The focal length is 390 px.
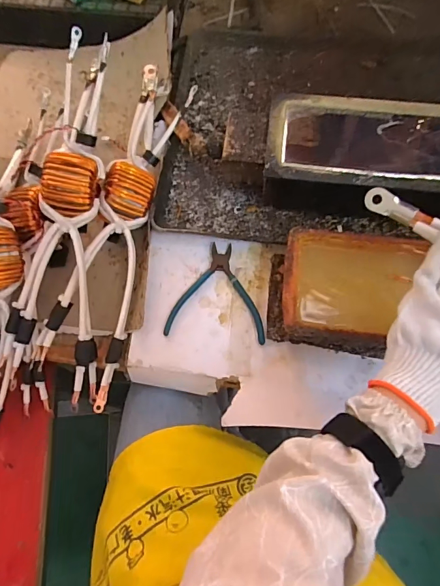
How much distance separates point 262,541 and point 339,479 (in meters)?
0.068

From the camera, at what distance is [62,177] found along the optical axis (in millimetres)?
468

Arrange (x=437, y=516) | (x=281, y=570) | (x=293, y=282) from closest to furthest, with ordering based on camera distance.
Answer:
(x=281, y=570) < (x=293, y=282) < (x=437, y=516)

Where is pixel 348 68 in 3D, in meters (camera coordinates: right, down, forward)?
(0.217, -0.380, 0.665)

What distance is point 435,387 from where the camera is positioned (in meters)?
0.305

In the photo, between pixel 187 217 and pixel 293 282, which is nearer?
pixel 293 282

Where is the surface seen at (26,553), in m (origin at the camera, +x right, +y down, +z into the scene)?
(-0.242, 0.326, 0.493)

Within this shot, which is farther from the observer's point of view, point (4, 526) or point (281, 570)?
point (4, 526)

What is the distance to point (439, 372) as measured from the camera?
1.007 ft

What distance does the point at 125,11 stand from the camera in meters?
0.673

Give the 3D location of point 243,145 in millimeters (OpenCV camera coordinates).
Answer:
(32, -196, 526)

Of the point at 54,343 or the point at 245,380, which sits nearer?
the point at 245,380

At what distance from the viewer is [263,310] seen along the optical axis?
0.515m

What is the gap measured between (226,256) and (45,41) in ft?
1.790

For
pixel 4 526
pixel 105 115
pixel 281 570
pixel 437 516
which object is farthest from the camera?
pixel 437 516

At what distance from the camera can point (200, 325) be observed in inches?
20.18

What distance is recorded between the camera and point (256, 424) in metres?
0.455

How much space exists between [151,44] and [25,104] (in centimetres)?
24.4

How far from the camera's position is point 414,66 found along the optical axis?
2.194ft

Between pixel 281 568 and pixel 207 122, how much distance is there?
591mm

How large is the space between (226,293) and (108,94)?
1.383 feet

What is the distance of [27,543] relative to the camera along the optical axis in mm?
497

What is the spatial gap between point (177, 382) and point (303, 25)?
0.687 m
